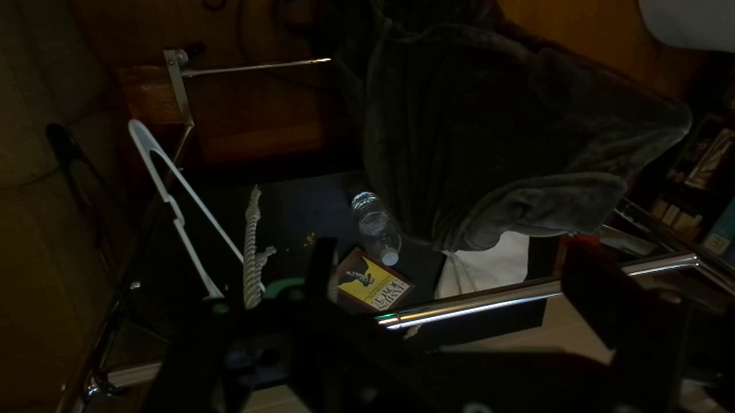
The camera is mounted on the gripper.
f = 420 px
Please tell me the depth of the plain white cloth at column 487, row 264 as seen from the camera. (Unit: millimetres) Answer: 909 millimetres
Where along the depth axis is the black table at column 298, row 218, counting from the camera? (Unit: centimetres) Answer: 83.2 centimetres
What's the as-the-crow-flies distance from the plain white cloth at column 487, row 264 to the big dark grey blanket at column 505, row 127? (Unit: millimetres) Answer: 323 millimetres
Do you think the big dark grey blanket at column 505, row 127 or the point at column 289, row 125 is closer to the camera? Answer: the big dark grey blanket at column 505, row 127
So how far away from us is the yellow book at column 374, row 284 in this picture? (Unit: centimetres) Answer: 93.9 centimetres
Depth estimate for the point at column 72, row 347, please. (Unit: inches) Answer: 33.1 inches
